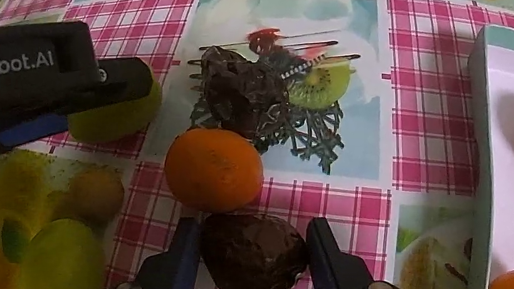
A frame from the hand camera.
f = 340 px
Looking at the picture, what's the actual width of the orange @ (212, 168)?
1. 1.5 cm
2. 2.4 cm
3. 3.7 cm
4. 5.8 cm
3

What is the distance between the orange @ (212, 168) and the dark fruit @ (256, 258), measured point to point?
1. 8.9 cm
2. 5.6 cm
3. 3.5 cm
3

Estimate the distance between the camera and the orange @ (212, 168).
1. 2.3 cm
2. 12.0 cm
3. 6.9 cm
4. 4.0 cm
2

